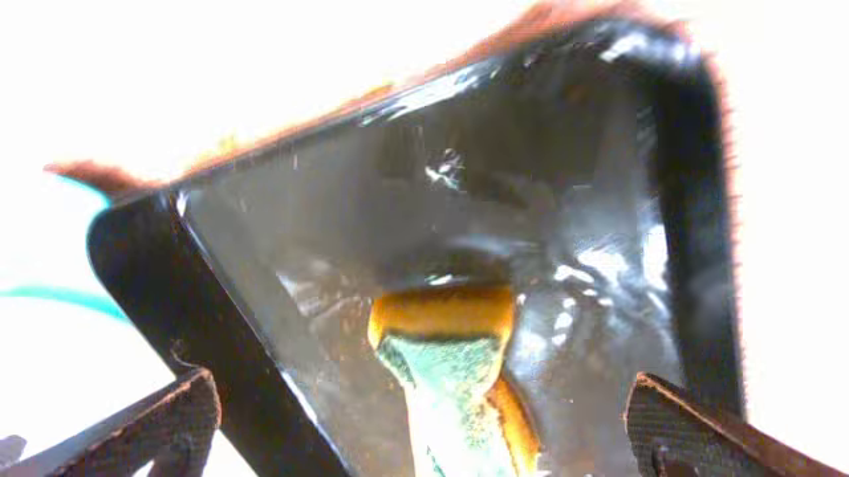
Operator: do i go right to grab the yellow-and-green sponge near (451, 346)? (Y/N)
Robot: Y
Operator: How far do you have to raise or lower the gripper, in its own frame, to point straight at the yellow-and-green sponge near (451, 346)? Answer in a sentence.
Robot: In gripper coordinates, the vertical correction needed to align with the yellow-and-green sponge near (451, 346) is 2.5 centimeters down.
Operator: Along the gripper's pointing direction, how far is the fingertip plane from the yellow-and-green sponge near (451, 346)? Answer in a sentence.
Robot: Counting only the direction the gripper points, the yellow-and-green sponge near (451, 346) is ahead of the jaw tips by 4.7 centimeters.
